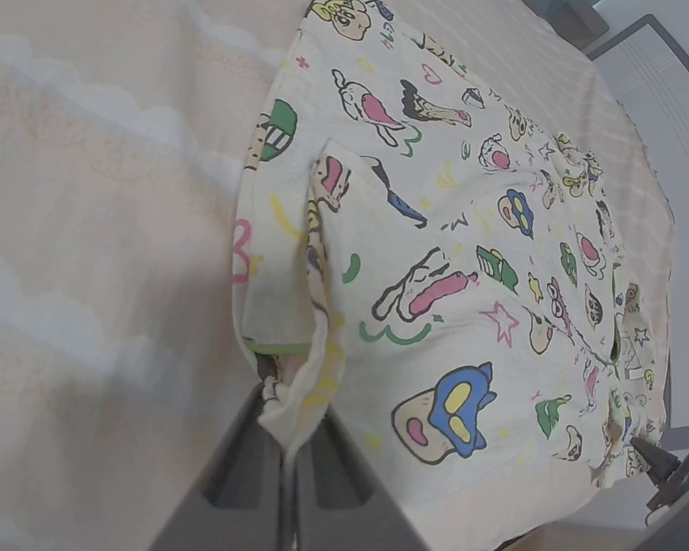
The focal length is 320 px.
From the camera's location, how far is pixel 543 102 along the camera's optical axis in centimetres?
44.5

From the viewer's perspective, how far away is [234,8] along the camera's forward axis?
0.130 m

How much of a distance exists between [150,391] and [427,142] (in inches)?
7.06

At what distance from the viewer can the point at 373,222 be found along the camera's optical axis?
13.2 centimetres

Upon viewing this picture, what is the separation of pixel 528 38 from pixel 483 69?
59.4 cm

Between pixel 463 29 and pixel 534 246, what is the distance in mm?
294

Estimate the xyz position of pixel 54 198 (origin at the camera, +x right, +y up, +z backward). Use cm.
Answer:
(-9.2, 2.2, -7.3)

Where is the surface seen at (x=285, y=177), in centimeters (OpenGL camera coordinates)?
(-2.2, 3.7, -11.5)

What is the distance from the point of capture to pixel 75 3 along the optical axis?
78 mm

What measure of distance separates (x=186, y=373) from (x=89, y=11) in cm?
16.4

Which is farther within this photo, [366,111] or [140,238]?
[366,111]

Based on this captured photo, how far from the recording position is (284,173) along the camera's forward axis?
0.377 ft

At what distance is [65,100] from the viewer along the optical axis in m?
0.077

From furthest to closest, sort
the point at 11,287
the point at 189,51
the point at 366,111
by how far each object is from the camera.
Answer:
the point at 366,111
the point at 189,51
the point at 11,287

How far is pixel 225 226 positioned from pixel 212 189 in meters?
0.015

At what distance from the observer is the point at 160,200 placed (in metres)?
0.095

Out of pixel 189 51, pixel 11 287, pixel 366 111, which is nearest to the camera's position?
pixel 11 287

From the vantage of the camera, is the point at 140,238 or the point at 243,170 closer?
the point at 140,238

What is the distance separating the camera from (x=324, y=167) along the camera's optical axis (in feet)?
0.402

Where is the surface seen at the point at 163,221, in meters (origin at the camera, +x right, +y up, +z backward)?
(-0.061, 0.017, -0.095)

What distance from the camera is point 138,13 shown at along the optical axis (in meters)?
0.097

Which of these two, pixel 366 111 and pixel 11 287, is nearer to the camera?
pixel 11 287

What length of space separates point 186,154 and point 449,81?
20.8cm
